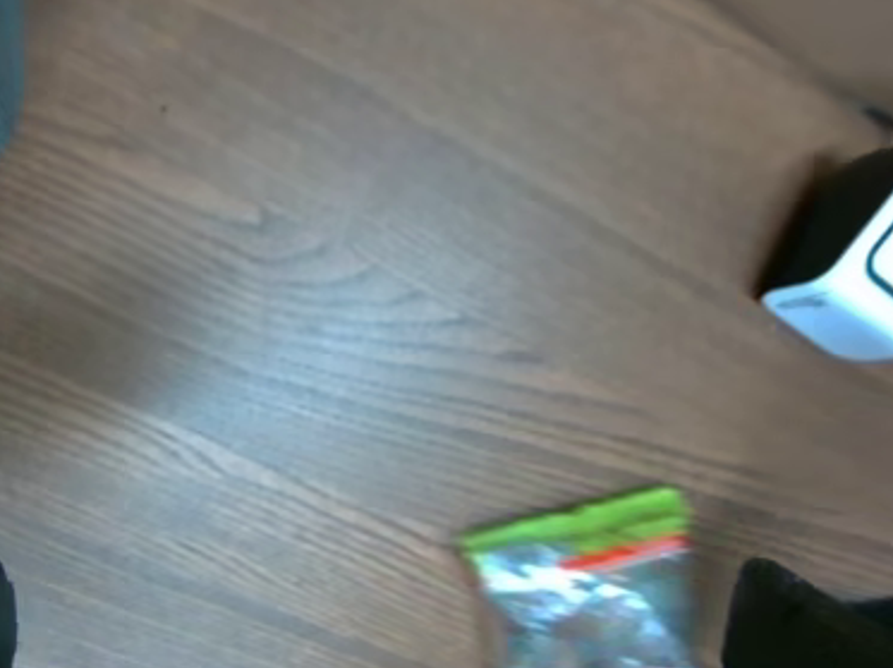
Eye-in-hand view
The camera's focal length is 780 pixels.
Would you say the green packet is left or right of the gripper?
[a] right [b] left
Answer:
a
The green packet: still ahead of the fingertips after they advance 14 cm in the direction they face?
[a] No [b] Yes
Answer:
b
